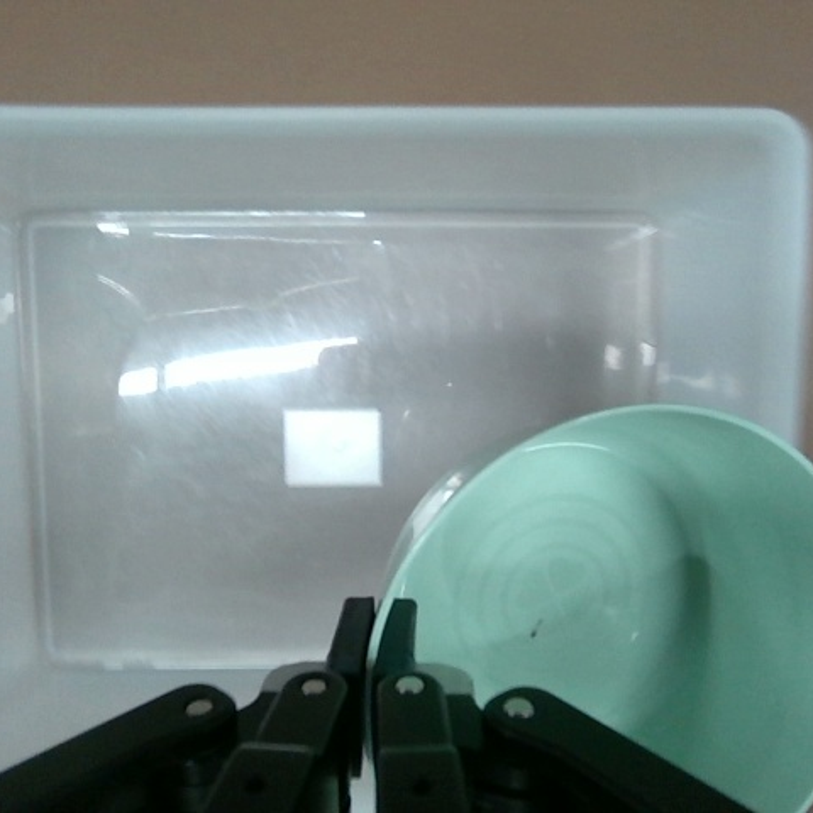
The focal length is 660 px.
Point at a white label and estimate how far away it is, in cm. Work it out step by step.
Pixel: (332, 444)
Edge pixels: (285, 447), (380, 447)
Size in pixels = 380 − 285 = 95 px
Real size ≈ 4.5 cm
Distance = focal length × real size ÷ size in pixels = 660 × 4.5 ÷ 95 = 31.3 cm
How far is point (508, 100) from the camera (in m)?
0.302
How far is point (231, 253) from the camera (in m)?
0.304
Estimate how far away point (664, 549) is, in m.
0.199
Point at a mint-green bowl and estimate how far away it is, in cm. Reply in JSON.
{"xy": [652, 566], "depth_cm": 20.0}
